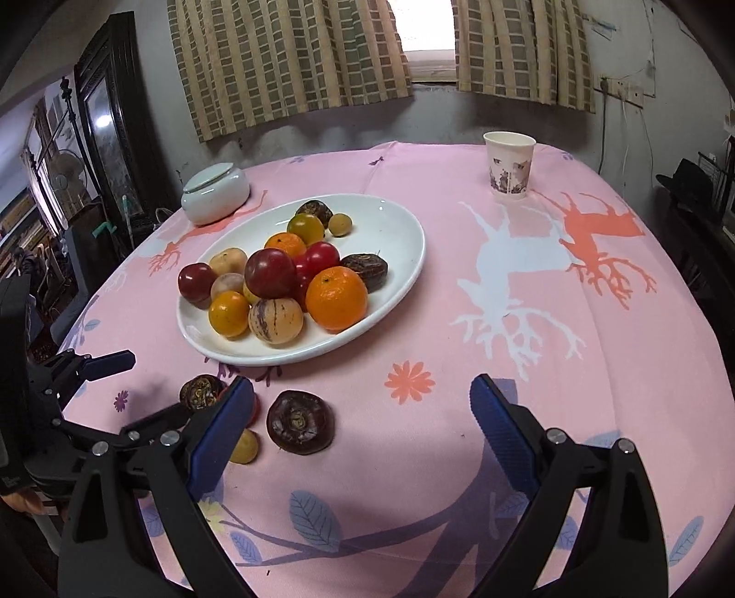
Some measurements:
Q1. From this vantage point, how far off is the spot at pixel <167, 107>? Write numbers in words.
A1. Thirty-six inches

Q2. Range to the spot at pixel <154, 115>? Write numbers in words.
A2. Thirty-seven inches

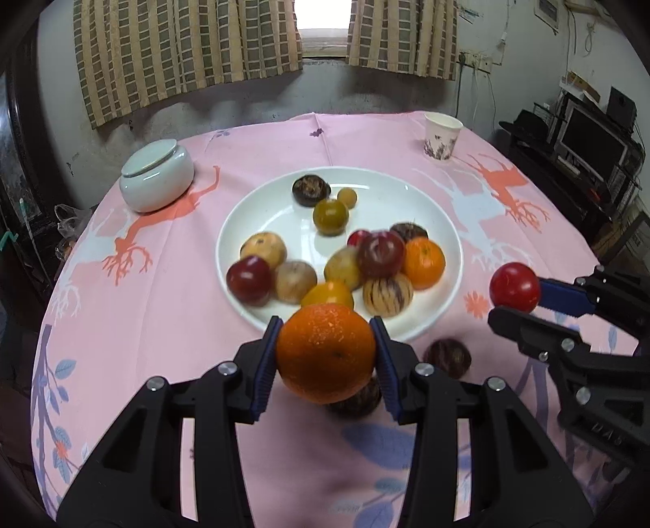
Q3. From this vantage point, how far off is the spot at pixel <162, 324>? Write numbers in words.
A3. Eight inches

Q4. Range to the spot at pixel <355, 215>? Write numbers in words.
A4. Twelve inches

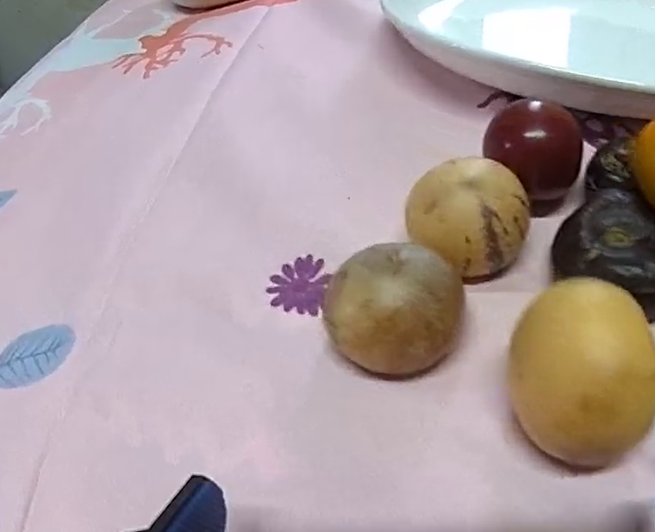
Q5. From this vantage point, how far off is the spot at pixel <635, 197>? Write numbers in words.
A5. Six inches

Q6. Range to the spot at pixel <466, 90>? Write numbers in words.
A6. Ten inches

